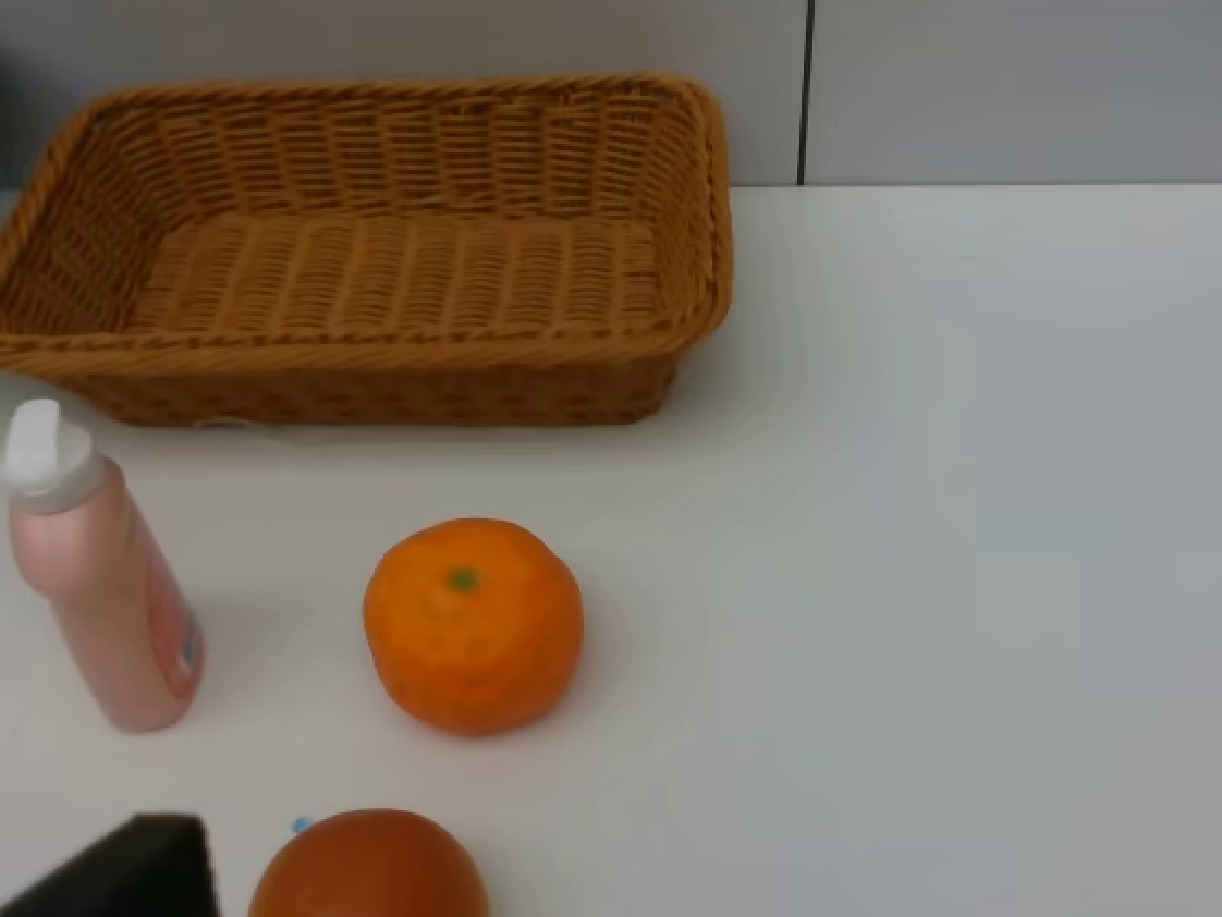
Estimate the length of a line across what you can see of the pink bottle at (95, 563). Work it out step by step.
True size ≈ 3.6 cm
Edges: (41, 591), (150, 537)
Size in pixels = sqrt((150 - 41)^2 + (591 - 537)^2) = 122 px
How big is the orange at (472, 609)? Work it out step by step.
True size ≈ 7.2 cm
Edges: (450, 521), (502, 730)
Size in pixels = sqrt((502 - 450)^2 + (730 - 521)^2) = 215 px
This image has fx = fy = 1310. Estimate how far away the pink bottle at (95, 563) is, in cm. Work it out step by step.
Distance from the camera = focal length * true size / size in pixels = 1310 * 3.6 / 122 = 38.7 cm
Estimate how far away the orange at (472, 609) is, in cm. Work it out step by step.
Distance from the camera = focal length * true size / size in pixels = 1310 * 7.2 / 215 = 43.9 cm
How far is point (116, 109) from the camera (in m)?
0.599
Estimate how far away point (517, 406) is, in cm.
52.3
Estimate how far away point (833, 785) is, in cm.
42.9
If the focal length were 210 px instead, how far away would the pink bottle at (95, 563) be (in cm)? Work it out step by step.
Distance from the camera = focal length * true size / size in pixels = 210 * 3.6 / 122 = 6.2 cm
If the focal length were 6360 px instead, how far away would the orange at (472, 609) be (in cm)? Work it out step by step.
Distance from the camera = focal length * true size / size in pixels = 6360 * 7.2 / 215 = 213.0 cm
